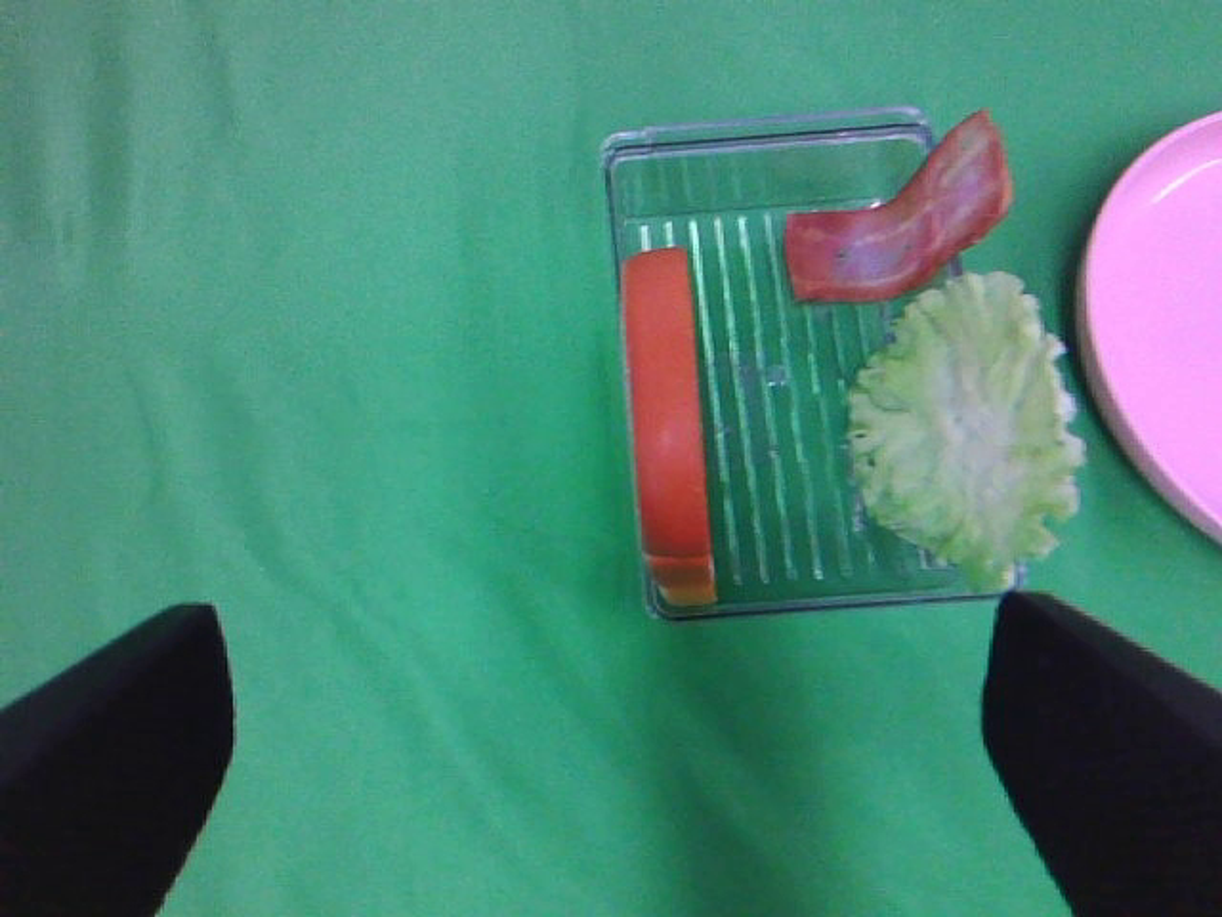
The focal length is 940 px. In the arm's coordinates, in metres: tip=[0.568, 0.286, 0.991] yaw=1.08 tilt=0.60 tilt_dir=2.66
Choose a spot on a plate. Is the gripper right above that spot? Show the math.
Plate: pixel (1152, 268)
Where the gripper would land: (596, 650)
Offset right in the image ≈ 0.232 m
Offset up in the image ≈ 0.160 m
Image right, in the arm's axes = (cos(yaw), sin(yaw)) = (cos(1.08), sin(1.08)) = (0.471, 0.882)
Image up, in the arm's axes = (-sin(yaw), cos(yaw)) = (-0.882, 0.471)
Move = offset right * image right + offset up * image up = 0.232 * (0.471, 0.882) + 0.160 * (-0.882, 0.471) = (-0.032, 0.280) m
Target = tip + move = (0.568, 0.286) + (-0.032, 0.280) = (0.536, 0.566) m
Distance to move = sqrt((-0.032)^2 + 0.280^2) = 0.282 m
Lined up (within 0.02 m)? 0.282 >= 0.02, so no
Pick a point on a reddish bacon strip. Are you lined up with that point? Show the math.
Reddish bacon strip: pixel (875, 253)
Where the gripper would land: (596, 650)
Offset right in the image ≈ 0.119 m
Offset up in the image ≈ 0.170 m
Image right, in the arm's axes = (cos(yaw), sin(yaw)) = (cos(1.08), sin(1.08)) = (0.471, 0.882)
Image up, in the arm's axes = (-sin(yaw), cos(yaw)) = (-0.882, 0.471)
Move = offset right * image right + offset up * image up = 0.119 * (0.471, 0.882) + 0.170 * (-0.882, 0.471) = (-0.094, 0.185) m
Target = tip + move = (0.568, 0.286) + (-0.094, 0.185) = (0.474, 0.471) m
Distance to move = sqrt((-0.094)^2 + 0.185^2) = 0.208 m
Lined up (within 0.02 m)? 0.208 >= 0.02, so no
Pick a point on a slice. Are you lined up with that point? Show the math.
Slice: pixel (659, 314)
Where the gripper would land: (596, 650)
Offset right in the image ≈ 0.016 m
Offset up in the image ≈ 0.097 m
Image right, in the arm's axes = (cos(yaw), sin(yaw)) = (cos(1.08), sin(1.08)) = (0.471, 0.882)
Image up, in the arm's axes = (-sin(yaw), cos(yaw)) = (-0.882, 0.471)
Move = offset right * image right + offset up * image up = 0.016 * (0.471, 0.882) + 0.097 * (-0.882, 0.471) = (-0.078, 0.060) m
Target = tip + move = (0.568, 0.286) + (-0.078, 0.060) = (0.490, 0.346) m
Distance to move = sqrt((-0.078)^2 + 0.060^2) = 0.098 m
Lined up (within 0.02 m)? 0.098 >= 0.02, so no
